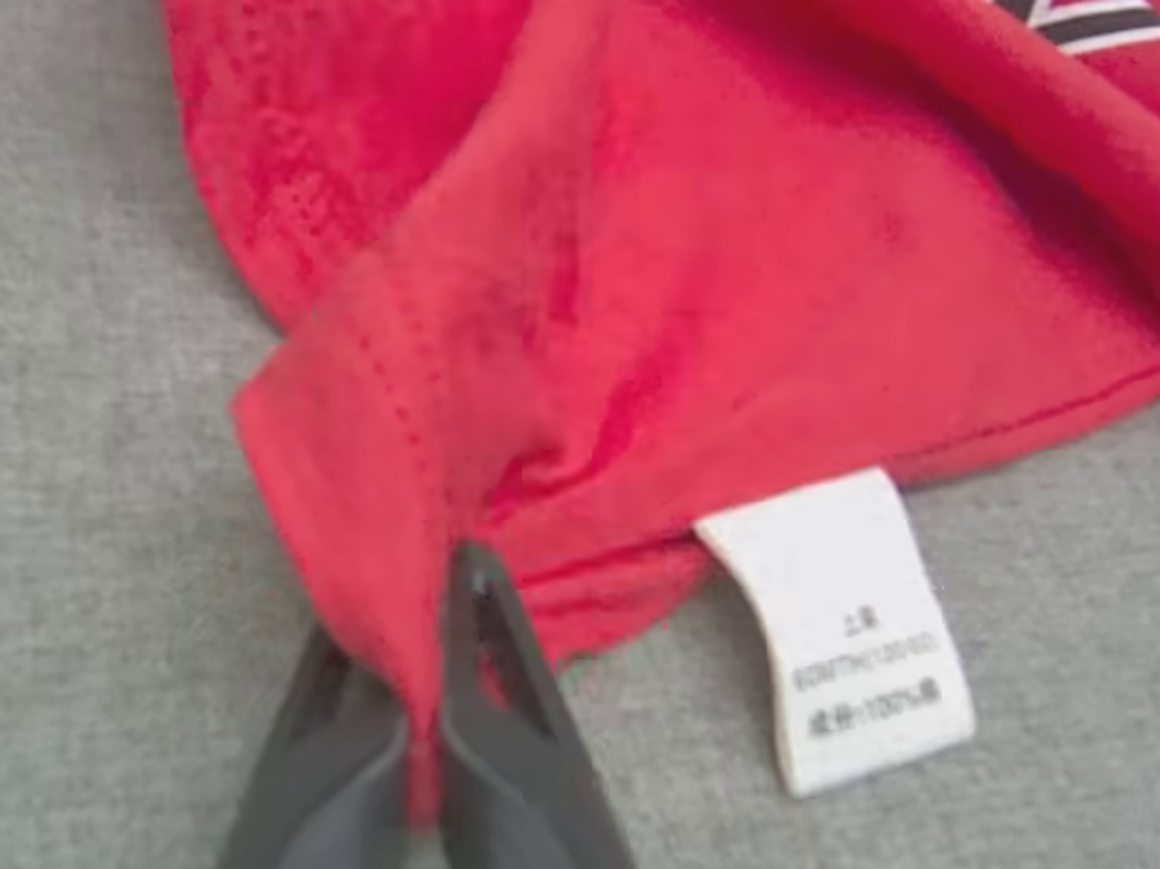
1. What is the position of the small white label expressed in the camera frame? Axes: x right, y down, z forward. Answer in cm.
[4.5, 2.0, 11.2]
